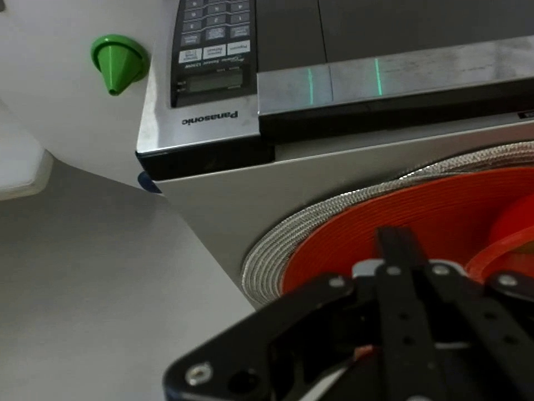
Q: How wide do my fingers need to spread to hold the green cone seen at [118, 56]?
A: 6.3 cm
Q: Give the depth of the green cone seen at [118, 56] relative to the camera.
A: 52.6 cm
